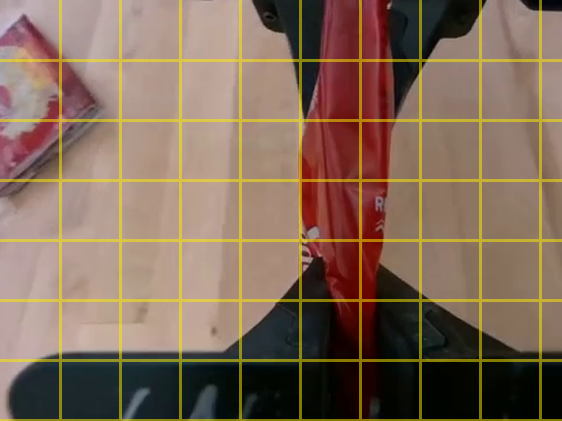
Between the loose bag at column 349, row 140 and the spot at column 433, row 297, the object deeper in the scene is the spot at column 433, row 297.
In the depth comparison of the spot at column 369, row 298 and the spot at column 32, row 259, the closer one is the spot at column 369, row 298.
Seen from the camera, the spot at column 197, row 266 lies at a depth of 0.239 metres.
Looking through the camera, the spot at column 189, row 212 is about 0.255 metres away.
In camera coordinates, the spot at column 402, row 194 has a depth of 0.217 metres.
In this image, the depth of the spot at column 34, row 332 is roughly 0.257 metres.
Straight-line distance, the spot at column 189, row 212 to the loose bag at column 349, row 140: 0.195 metres.
